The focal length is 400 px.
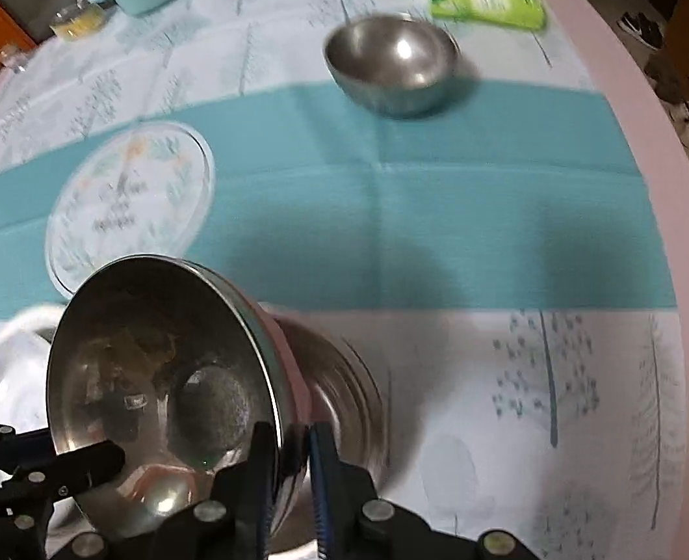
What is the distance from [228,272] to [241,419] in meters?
0.16

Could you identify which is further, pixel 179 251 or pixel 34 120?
pixel 34 120

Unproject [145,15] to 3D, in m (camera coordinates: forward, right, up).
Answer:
(0.476, -0.292, 0.439)

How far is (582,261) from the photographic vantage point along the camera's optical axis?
26.3 cm

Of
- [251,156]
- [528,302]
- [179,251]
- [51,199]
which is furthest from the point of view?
[51,199]

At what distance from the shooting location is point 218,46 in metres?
0.40

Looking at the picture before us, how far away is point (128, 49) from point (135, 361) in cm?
51.3

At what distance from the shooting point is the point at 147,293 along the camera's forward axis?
0.15 metres

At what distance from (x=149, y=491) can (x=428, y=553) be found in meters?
0.14

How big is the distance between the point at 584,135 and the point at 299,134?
262 millimetres

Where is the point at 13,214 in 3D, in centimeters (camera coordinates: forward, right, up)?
(36.0, -39.8, 9.7)

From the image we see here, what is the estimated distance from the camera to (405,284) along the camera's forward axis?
27.2cm

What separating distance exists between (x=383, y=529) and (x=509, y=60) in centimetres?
42.6

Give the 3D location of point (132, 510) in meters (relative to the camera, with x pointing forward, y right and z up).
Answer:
(0.131, -0.089, -0.098)

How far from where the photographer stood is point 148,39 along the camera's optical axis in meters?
0.44

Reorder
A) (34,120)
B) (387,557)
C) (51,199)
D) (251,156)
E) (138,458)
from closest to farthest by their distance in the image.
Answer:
1. (387,557)
2. (138,458)
3. (251,156)
4. (51,199)
5. (34,120)

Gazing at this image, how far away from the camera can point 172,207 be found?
0.32m

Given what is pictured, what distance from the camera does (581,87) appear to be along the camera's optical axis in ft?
1.06

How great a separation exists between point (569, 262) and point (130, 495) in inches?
12.25

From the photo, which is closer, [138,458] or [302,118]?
[138,458]

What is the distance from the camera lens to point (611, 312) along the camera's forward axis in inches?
9.73

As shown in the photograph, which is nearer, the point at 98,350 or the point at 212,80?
the point at 98,350

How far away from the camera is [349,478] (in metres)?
0.09
